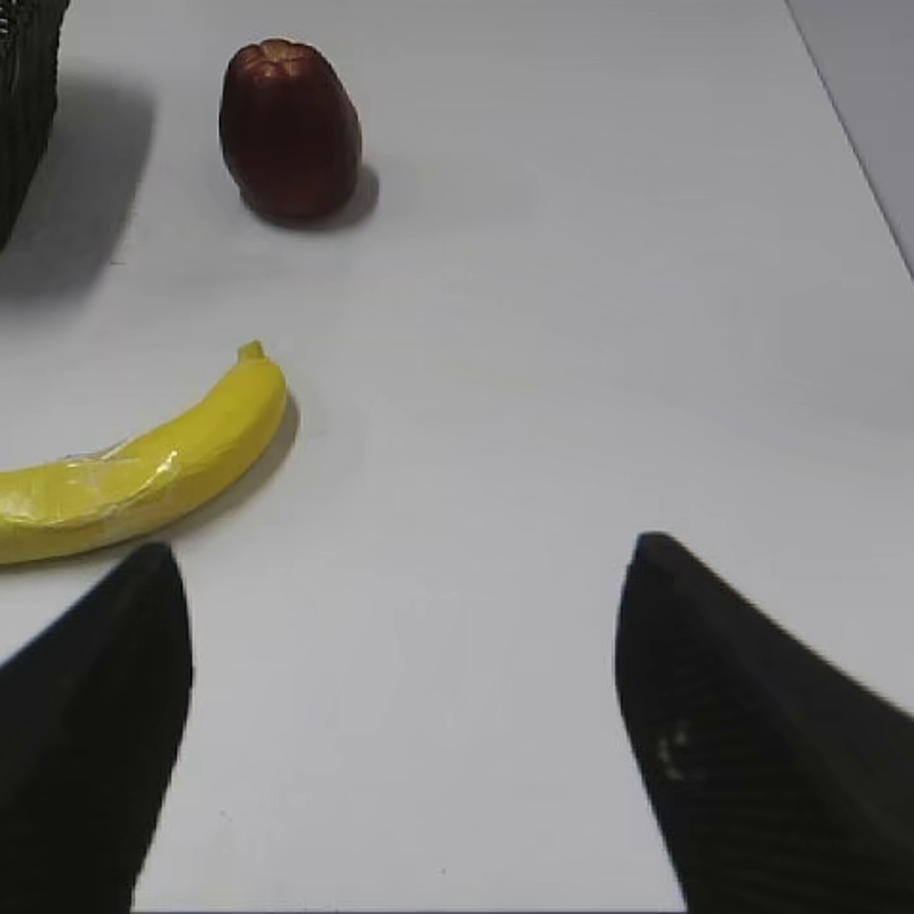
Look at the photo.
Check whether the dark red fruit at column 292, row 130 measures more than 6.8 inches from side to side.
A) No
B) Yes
A
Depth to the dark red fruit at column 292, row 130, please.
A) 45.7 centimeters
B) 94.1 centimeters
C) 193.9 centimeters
A
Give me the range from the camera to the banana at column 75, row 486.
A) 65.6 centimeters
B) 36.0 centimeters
B
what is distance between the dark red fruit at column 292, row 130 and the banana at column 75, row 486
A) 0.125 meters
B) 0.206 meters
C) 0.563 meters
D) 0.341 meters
B
